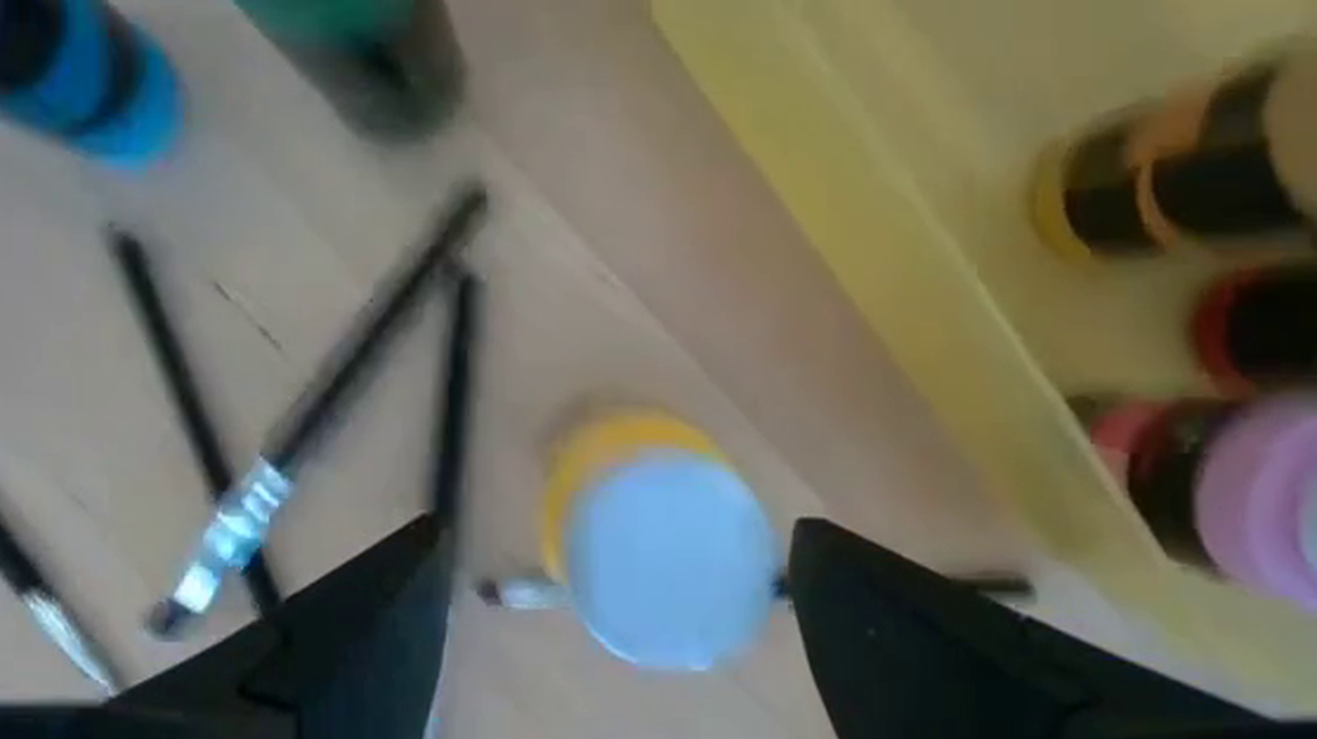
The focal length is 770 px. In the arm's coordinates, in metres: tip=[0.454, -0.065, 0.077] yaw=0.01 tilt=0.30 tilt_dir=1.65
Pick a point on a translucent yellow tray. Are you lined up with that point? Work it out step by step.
Translucent yellow tray: at (895, 102)
Going straight down, the gripper lands at: (632, 550)
Offset right in the picture ≈ 0.070 m
Offset up in the picture ≈ 0.091 m
Picture right, in the arm's axes = (cos(yaw), sin(yaw)) = (cos(0.01), sin(0.01)) = (1.000, 0.010)
Picture up, in the arm's axes = (-sin(yaw), cos(yaw)) = (-0.010, 1.000)
Move = offset right * picture right + offset up * picture up = 0.070 * (1.000, 0.010) + 0.091 * (-0.010, 1.000) = (0.069, 0.092) m
Goal = tip + move = (0.454, -0.065) + (0.069, 0.092) = (0.523, 0.027) m
Length of the move = sqrt(0.069^2 + 0.092^2) = 0.115 m
Lined up (within 0.02 m)? 0.115 >= 0.02, so no
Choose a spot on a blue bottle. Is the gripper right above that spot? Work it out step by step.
Blue bottle: at (50, 60)
Going straight down, the gripper lands at: (632, 550)
Offset right in the picture ≈ -0.107 m
Offset up in the picture ≈ 0.083 m
Picture right, in the arm's axes = (cos(yaw), sin(yaw)) = (cos(0.01), sin(0.01)) = (1.000, 0.010)
Picture up, in the arm's axes = (-sin(yaw), cos(yaw)) = (-0.010, 1.000)
Move = offset right * picture right + offset up * picture up = -0.107 * (1.000, 0.010) + 0.083 * (-0.010, 1.000) = (-0.108, 0.082) m
Goal = tip + move = (0.454, -0.065) + (-0.108, 0.082) = (0.346, 0.017) m
Length of the move = sqrt((-0.108)^2 + 0.082^2) = 0.136 m
Lined up (within 0.02 m)? 0.136 >= 0.02, so no
